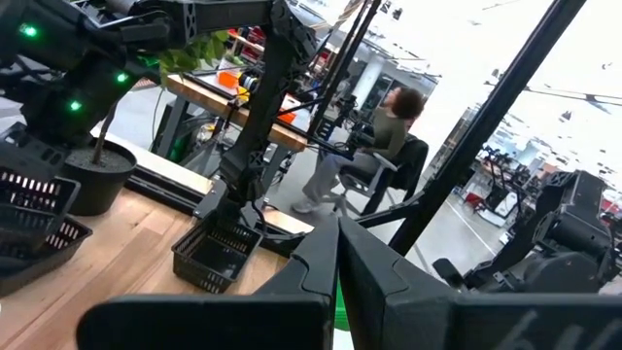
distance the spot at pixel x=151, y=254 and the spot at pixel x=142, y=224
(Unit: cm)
8.0 cm
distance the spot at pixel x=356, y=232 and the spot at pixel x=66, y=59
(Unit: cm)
35.9 cm
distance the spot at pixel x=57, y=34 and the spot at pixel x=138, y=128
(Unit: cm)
283.4 cm
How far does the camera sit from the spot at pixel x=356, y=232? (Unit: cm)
8.9 cm
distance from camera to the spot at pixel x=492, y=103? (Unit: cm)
56.4 cm
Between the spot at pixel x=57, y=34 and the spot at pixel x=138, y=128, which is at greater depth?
The spot at pixel x=138, y=128
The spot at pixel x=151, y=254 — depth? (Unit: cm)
51.7 cm
